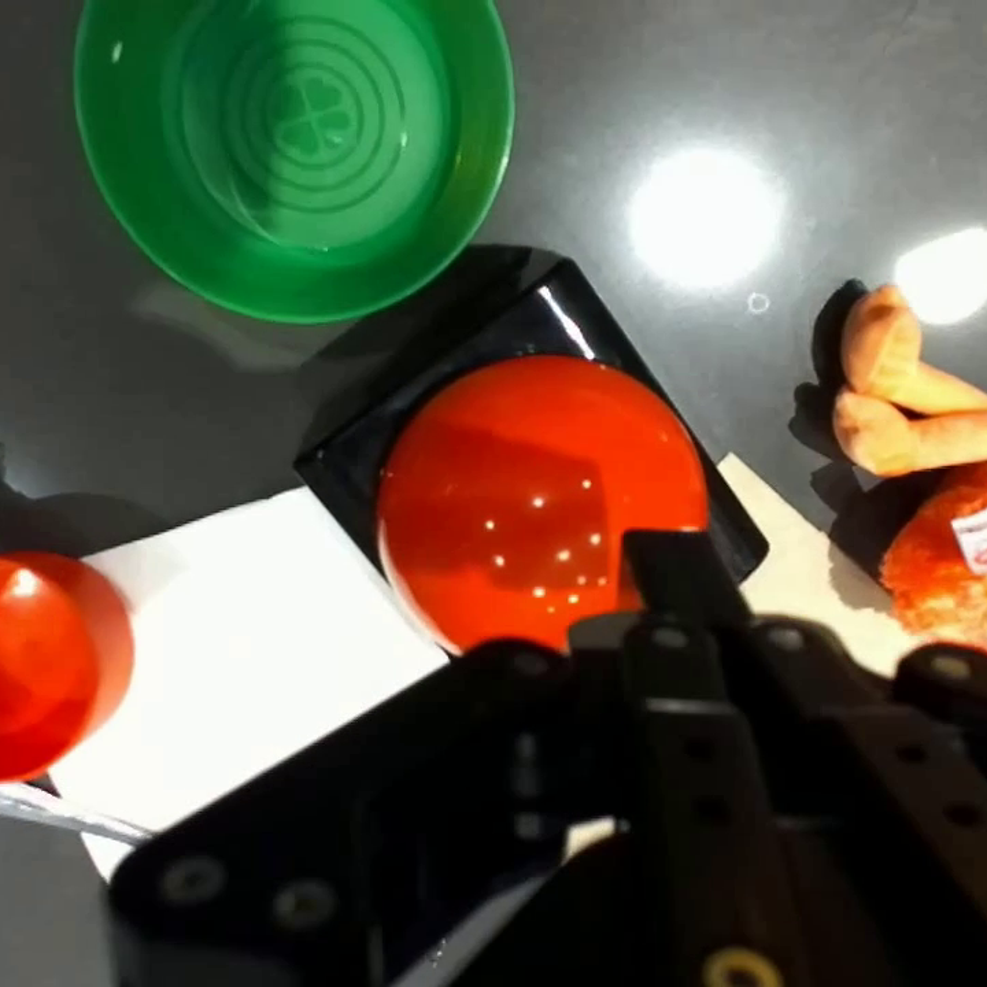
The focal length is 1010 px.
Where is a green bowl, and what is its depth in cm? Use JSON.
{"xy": [294, 121], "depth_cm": 31.8}
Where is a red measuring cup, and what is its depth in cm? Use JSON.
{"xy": [7, 632], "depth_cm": 35.5}
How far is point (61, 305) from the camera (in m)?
0.335
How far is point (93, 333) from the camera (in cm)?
33.9
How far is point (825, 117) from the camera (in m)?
0.332
